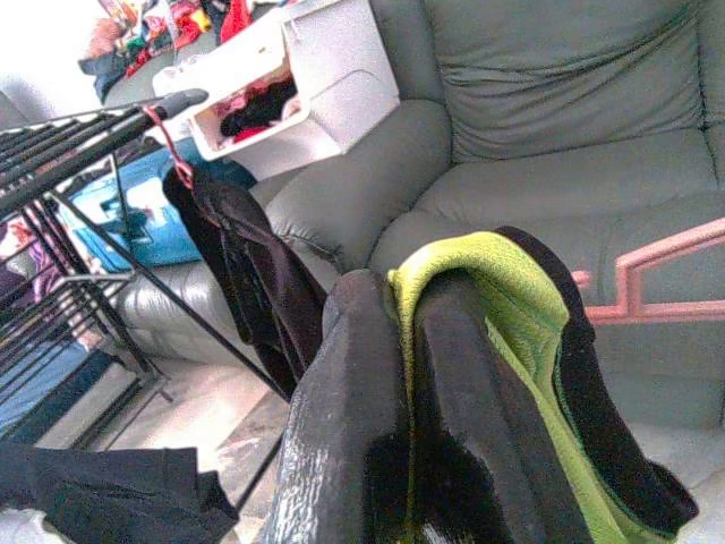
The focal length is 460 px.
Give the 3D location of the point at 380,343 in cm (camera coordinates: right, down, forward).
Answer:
(0.2, 1.0, 6.3)

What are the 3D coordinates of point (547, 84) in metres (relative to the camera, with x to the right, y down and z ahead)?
(0.354, -0.361, 0.893)

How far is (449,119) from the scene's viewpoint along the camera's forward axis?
105.2 centimetres

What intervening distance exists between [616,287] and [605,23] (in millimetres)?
563

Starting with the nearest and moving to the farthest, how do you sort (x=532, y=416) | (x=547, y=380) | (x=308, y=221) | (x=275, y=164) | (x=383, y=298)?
(x=532, y=416) → (x=383, y=298) → (x=547, y=380) → (x=308, y=221) → (x=275, y=164)

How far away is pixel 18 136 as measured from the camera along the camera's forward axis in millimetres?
657

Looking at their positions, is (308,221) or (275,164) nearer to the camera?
(308,221)

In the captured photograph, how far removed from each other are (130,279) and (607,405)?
106.6cm

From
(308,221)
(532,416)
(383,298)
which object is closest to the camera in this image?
(532,416)

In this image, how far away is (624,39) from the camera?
84.3cm

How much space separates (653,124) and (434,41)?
48.2 cm

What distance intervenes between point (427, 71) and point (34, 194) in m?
0.85

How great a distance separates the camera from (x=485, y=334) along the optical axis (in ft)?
0.22

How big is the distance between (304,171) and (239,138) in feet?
0.56

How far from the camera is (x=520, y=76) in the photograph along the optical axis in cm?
90.7

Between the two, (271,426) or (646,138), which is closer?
(646,138)

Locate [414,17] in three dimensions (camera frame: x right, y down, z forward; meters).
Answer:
(0.106, -0.565, 1.025)

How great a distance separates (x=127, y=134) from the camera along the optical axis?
1.754 feet

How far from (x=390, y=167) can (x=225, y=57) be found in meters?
0.37

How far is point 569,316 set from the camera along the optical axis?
94 mm

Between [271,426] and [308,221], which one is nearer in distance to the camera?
[308,221]

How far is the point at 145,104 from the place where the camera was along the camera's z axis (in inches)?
23.24

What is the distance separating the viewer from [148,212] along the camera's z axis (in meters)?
1.05
